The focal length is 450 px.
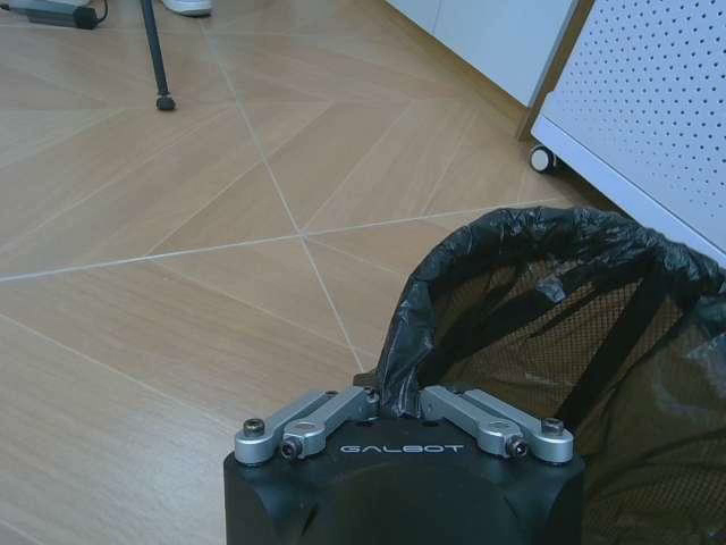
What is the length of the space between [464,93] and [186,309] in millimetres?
888

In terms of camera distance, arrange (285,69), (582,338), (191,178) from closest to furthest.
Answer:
1. (582,338)
2. (191,178)
3. (285,69)

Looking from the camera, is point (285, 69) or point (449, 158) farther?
point (285, 69)

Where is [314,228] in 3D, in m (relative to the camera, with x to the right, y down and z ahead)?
(-0.072, -0.073, 0.640)

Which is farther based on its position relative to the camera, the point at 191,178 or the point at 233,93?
the point at 233,93

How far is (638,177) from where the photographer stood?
687 mm

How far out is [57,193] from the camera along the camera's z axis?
1.996 feet

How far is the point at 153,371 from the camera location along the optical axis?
44.3 centimetres

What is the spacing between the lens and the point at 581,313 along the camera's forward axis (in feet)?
0.815

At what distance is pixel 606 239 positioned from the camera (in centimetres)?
23.8

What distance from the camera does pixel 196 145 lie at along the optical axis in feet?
2.445

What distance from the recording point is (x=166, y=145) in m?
0.730

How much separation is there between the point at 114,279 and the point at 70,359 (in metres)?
0.111

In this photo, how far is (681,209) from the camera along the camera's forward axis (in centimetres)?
63.8

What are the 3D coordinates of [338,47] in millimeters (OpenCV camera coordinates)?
(-71, -621, 1186)

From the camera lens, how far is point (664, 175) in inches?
25.61

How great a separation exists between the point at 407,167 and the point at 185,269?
43.8cm

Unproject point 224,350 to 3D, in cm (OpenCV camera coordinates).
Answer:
(-15.0, 7.5, 47.3)

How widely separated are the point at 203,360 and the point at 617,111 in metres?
0.705

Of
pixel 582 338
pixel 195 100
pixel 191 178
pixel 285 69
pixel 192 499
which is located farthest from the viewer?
pixel 285 69

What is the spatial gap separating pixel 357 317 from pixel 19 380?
341 millimetres

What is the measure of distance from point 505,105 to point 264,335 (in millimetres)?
854

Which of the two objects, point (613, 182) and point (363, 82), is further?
point (363, 82)
